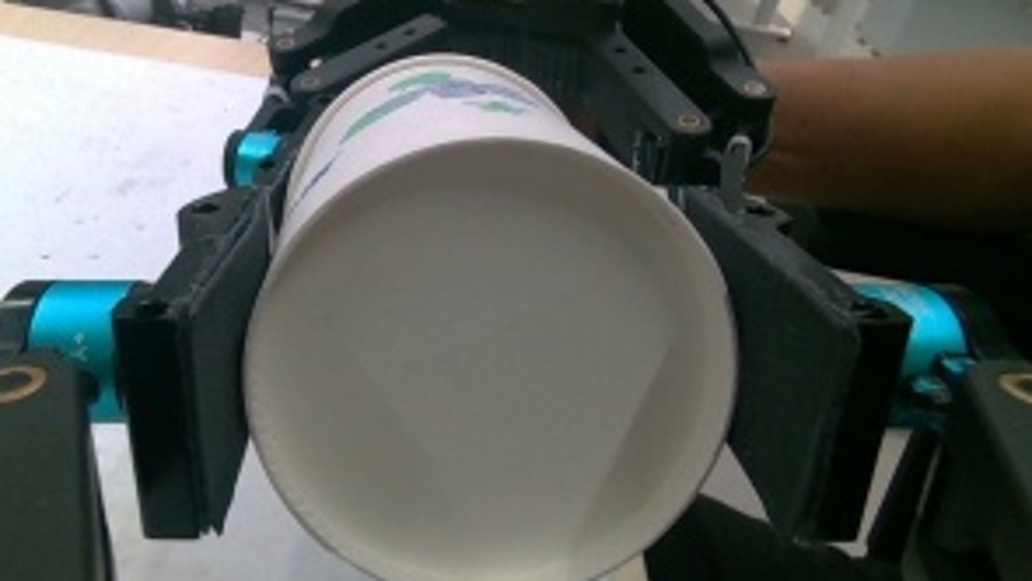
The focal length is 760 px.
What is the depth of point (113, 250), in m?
0.322
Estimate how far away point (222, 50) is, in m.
0.571
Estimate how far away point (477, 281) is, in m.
0.080
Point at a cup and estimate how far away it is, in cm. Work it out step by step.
Position in the image: (488, 355)
Endpoints: (312, 533), (624, 169)
Apparent size = √((624 − 312)² + (533 − 169)²) = 479 px
Actual size ≈ 5.2 cm
Depth = focal length × actual size / apparent size = 760 × 5.2 / 479 = 8.3 cm
